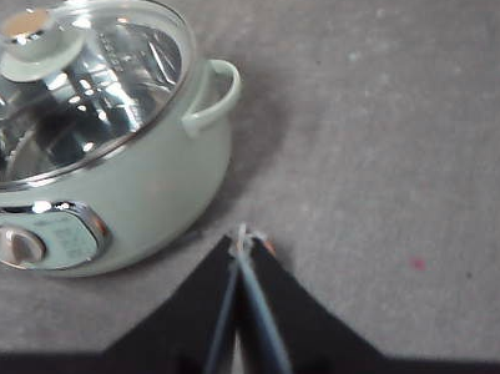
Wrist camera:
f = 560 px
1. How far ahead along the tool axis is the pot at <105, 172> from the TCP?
About 25.3 centimeters, forward only.
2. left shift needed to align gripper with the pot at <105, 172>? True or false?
True.
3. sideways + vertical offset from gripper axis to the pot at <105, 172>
You'd move 9.8 centimeters left and 9.2 centimeters down.
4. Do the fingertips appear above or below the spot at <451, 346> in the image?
In the image, the fingertips are above the spot at <451, 346>.
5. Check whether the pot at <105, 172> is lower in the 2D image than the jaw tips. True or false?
False.
